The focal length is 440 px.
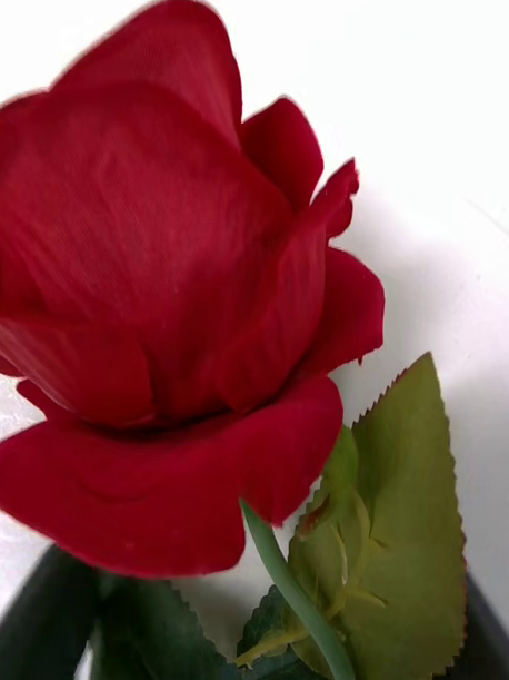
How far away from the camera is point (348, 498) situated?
94mm

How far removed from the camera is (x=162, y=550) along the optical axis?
0.208ft

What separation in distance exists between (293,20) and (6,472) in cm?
14.0

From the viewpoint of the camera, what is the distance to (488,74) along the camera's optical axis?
123mm

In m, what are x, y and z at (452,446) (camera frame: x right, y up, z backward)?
(0.049, -0.027, -0.108)

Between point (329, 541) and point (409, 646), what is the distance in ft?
0.078

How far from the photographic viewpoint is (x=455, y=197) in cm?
11.8

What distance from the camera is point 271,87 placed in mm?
125

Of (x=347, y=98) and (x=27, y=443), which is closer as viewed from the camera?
(x=27, y=443)

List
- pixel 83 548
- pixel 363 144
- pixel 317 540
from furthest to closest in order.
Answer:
1. pixel 363 144
2. pixel 317 540
3. pixel 83 548

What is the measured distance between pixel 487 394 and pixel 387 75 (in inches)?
3.67

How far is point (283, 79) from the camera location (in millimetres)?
125

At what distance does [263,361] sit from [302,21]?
0.111 meters

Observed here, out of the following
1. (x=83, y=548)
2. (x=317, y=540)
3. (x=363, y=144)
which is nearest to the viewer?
(x=83, y=548)

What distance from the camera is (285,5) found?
0.422 feet

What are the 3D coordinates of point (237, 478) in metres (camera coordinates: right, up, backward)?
(-0.003, -0.022, -0.069)

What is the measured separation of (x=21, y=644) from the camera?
74 millimetres

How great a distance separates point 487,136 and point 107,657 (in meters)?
0.165

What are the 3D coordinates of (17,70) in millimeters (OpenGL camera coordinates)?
(-71, 81, -129)

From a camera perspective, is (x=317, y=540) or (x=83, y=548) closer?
(x=83, y=548)

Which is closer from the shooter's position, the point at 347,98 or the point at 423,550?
the point at 423,550

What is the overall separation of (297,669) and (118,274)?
0.330 feet

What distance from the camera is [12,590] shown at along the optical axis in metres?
0.107
